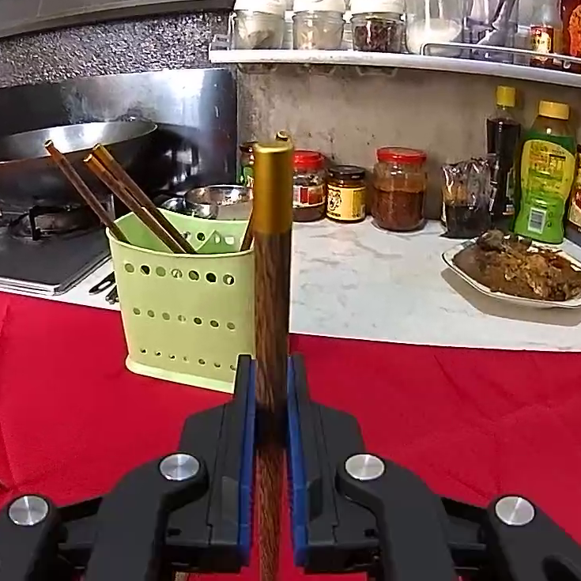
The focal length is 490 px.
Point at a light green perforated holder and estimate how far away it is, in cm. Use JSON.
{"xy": [184, 307], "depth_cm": 38.9}
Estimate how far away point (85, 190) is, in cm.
34.8
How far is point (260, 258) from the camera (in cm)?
9.2
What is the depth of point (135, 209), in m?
0.342
